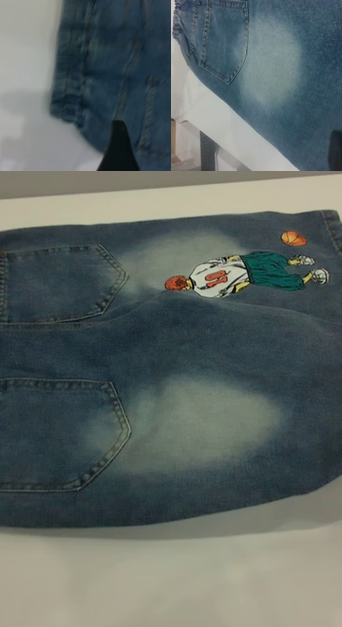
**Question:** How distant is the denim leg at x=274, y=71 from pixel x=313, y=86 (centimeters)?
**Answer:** Going straight from pixel x=313, y=86 to the denim leg at x=274, y=71 covers 5.6 cm.

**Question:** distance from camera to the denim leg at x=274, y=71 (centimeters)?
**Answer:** Seen from the camera, the denim leg at x=274, y=71 lies at a depth of 25.8 cm.

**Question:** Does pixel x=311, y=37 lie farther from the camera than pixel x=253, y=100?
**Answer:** No.

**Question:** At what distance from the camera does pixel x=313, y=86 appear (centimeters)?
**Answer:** Pixel x=313, y=86 has a depth from the camera of 21.9 cm.

